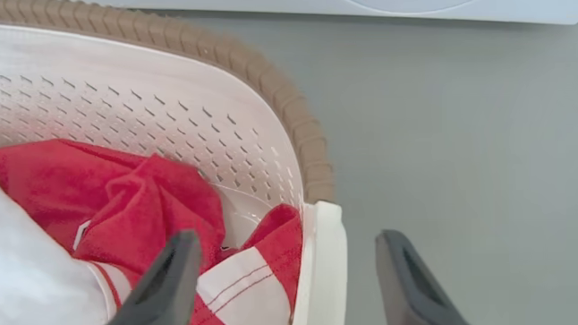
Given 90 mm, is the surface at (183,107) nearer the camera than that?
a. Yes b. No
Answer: b
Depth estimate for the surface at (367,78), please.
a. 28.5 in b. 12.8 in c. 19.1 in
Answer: b
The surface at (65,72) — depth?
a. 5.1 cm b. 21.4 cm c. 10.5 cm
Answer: b
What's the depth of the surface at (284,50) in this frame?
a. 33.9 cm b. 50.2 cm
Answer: a
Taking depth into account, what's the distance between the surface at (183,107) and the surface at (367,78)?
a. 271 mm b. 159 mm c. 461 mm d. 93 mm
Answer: b
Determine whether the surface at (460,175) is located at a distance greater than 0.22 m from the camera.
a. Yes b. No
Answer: a
